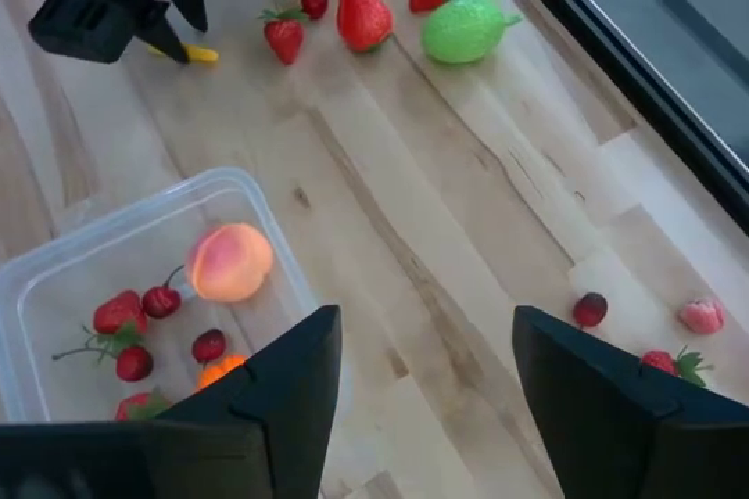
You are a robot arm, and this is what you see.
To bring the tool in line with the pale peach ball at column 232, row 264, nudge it left.
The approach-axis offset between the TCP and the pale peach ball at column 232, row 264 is 16.7 cm.
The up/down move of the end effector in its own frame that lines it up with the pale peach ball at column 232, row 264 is 5.4 cm down.
